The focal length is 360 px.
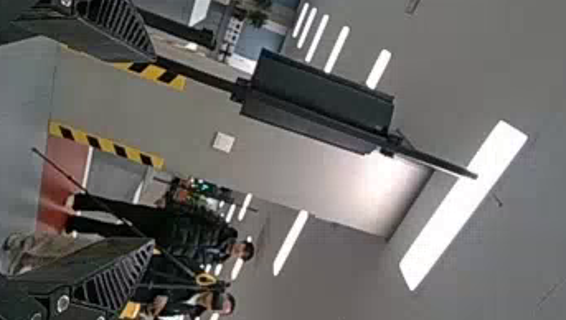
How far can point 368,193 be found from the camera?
2750mm

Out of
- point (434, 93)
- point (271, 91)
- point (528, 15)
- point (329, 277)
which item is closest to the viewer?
point (271, 91)

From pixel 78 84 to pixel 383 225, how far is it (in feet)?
8.006

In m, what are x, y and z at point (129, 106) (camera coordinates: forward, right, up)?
(2.363, -1.028, 0.360)

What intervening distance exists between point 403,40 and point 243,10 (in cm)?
1082.3

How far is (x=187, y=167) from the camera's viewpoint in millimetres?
2580

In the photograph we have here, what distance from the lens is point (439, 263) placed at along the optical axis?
7.651ft

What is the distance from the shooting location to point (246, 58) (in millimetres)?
13892

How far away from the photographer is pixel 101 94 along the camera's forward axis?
91.24 inches

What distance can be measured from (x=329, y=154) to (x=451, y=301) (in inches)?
47.12

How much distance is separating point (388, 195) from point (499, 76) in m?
1.113

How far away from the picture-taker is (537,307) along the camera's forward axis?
164.9 cm

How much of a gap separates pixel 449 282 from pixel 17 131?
2.742m

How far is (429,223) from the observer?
2.530 meters

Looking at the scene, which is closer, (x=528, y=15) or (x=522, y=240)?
(x=522, y=240)

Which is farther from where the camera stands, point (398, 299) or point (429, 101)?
point (429, 101)

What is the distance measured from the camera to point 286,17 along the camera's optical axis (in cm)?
1351.3

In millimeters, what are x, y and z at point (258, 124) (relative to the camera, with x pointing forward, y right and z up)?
(2473, -173, 247)

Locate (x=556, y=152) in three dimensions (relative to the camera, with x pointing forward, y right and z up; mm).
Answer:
(1792, 1377, 38)

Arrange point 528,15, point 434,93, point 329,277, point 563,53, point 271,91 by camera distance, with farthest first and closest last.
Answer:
point 329,277
point 434,93
point 528,15
point 563,53
point 271,91

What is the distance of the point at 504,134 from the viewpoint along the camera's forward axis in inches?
84.38

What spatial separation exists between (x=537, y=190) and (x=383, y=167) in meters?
0.999

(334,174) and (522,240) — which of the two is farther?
(334,174)
